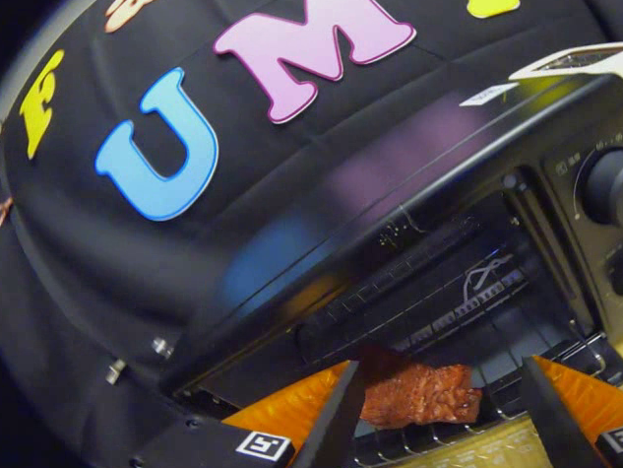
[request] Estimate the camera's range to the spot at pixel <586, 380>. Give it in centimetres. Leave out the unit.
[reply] 7.6
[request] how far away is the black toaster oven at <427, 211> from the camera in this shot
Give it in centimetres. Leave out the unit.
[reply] 10.2
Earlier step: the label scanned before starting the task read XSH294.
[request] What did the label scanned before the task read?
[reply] XSH294
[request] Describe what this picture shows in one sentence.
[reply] A gripper with black and orange fingers reaches toward a reddish-brown piece of food on the wire rack of a black toaster oven, with colourful letters on a black cloth behind it.
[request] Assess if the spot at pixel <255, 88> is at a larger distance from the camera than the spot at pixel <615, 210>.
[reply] Yes.
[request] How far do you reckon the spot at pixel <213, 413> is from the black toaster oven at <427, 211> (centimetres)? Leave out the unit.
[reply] 19.5
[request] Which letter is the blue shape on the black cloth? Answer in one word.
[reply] U
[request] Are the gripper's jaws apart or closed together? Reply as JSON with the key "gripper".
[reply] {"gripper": "apart"}
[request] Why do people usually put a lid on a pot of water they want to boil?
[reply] To keep heat in so it boils faster
